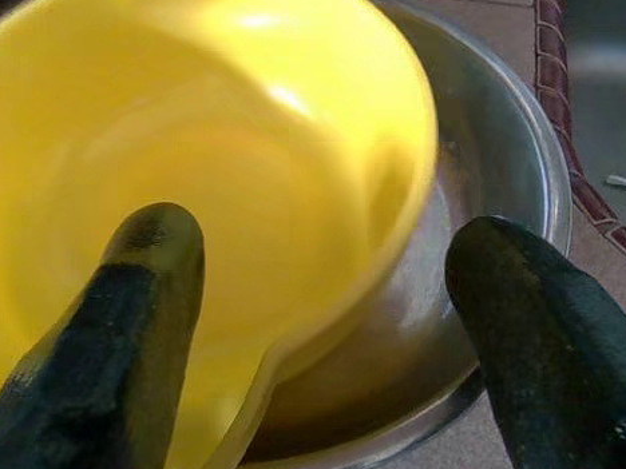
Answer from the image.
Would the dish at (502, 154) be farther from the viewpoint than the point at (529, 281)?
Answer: Yes
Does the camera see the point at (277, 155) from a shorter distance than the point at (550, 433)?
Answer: No
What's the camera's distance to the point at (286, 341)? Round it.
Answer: 9 centimetres
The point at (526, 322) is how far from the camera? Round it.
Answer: 8 centimetres
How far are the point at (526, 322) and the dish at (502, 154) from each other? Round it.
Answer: 10 centimetres
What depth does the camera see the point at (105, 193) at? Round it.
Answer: 16 centimetres
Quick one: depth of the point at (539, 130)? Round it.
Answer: 16 centimetres
